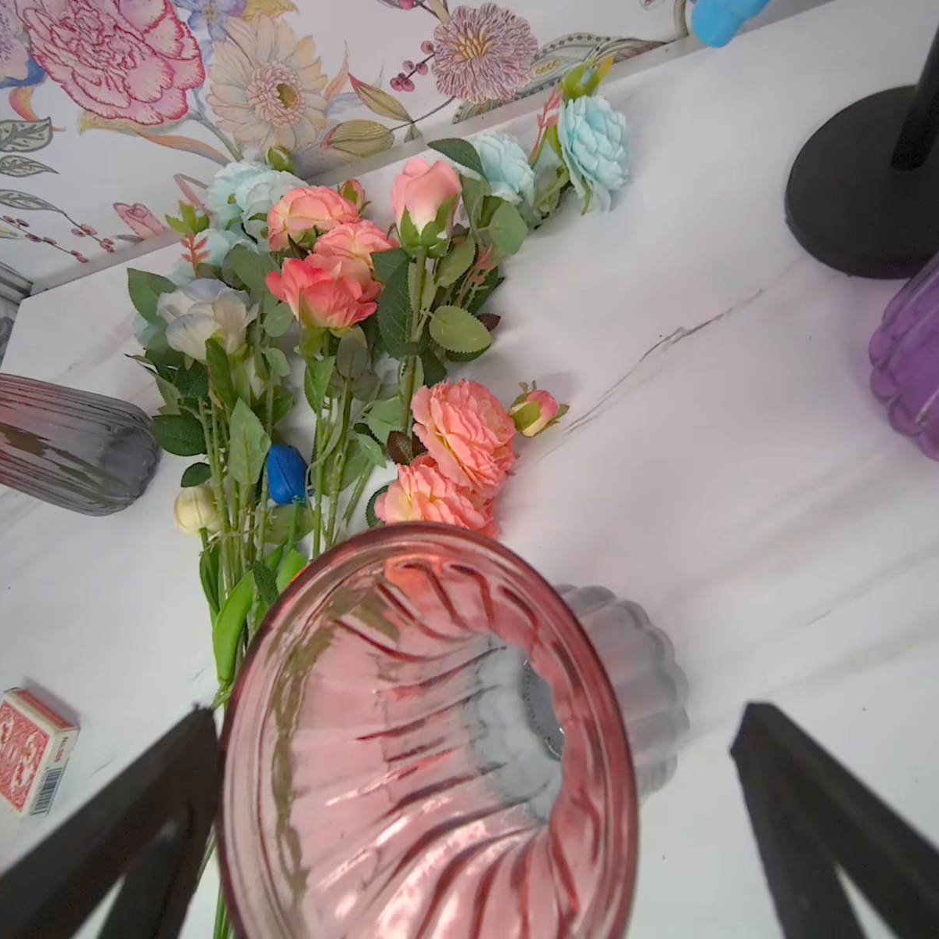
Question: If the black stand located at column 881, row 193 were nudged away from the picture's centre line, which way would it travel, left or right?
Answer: right

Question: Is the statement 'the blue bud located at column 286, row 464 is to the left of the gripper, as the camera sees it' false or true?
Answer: true

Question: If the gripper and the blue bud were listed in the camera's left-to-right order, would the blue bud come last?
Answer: no

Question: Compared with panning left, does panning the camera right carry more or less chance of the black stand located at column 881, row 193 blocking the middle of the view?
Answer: more

